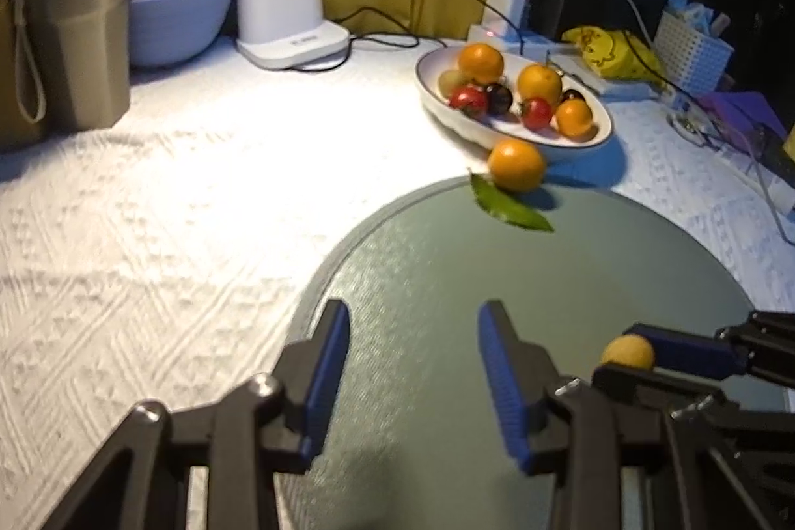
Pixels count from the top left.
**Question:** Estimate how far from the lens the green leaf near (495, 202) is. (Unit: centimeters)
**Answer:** 24.4 centimeters

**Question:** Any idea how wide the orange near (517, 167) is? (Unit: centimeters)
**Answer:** 3.7 centimeters

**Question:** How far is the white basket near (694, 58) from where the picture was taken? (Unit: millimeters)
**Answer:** 429 millimeters

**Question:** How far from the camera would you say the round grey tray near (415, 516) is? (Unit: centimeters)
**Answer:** 11.5 centimeters

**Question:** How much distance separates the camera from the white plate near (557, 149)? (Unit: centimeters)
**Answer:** 26.2 centimeters

